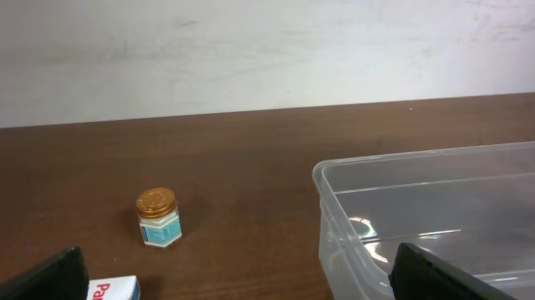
**Question:** Should the end effector go left or right so it's aligned with the container @ (156,203)? Reply in plain English.
**Answer:** Left, no doubt.

**Question:** Depth estimate for the container @ (156,203), please. Reply in plain English.
**Answer:** I'd estimate 0.308m.

